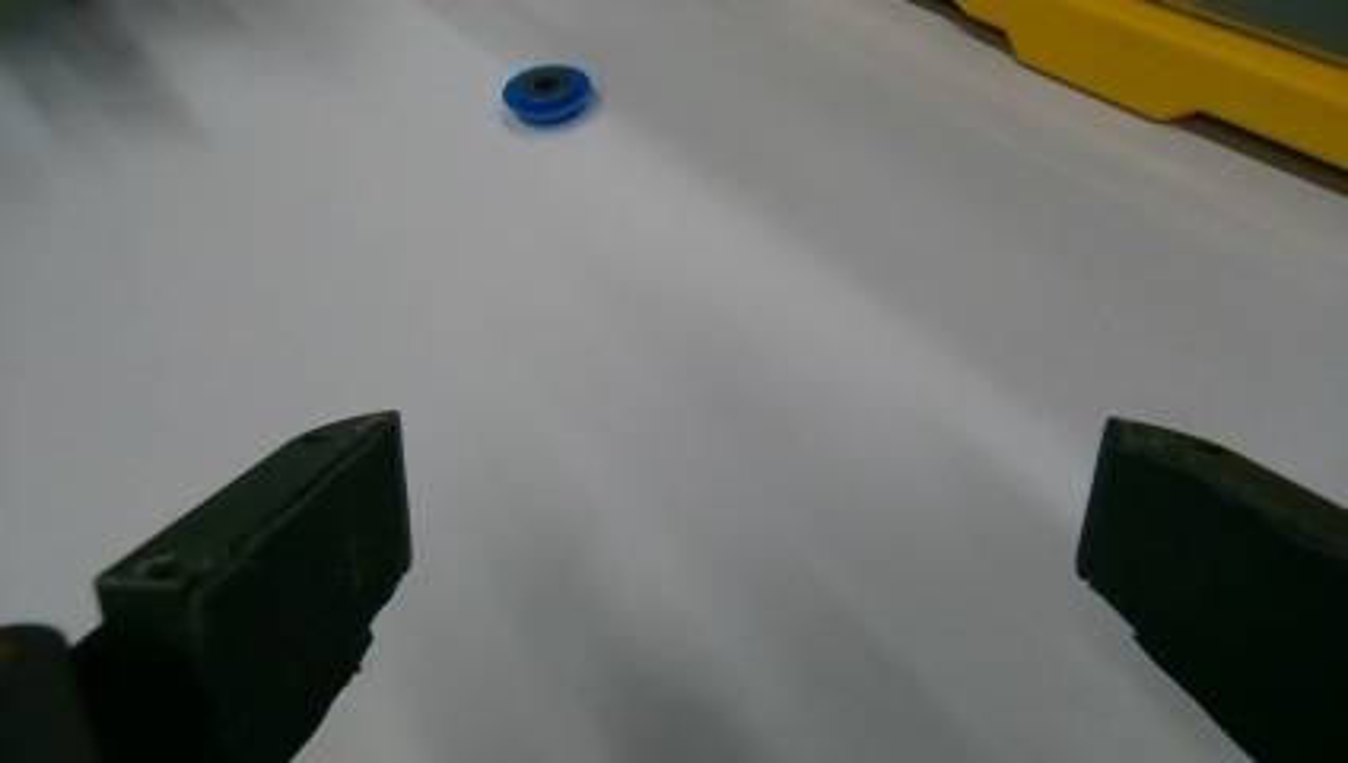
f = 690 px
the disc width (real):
1.1 inches
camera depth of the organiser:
7.9 inches
